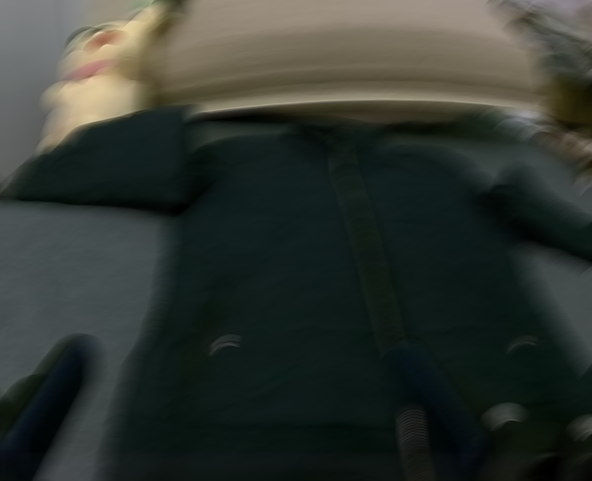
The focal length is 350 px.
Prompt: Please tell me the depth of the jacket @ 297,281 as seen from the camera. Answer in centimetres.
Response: approximately 36.6 cm

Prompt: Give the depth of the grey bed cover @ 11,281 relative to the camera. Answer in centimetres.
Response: approximately 31.8 cm

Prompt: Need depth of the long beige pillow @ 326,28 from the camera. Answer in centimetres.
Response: approximately 63.7 cm

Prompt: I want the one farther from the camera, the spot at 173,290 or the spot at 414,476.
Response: the spot at 173,290

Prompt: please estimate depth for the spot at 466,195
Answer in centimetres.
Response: approximately 52.7 cm

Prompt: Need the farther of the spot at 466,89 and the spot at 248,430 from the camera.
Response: the spot at 466,89

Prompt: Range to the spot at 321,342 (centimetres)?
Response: approximately 30.8 cm

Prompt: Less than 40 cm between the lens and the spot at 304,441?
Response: yes

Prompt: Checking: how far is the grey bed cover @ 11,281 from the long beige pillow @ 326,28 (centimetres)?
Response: approximately 72.2 cm

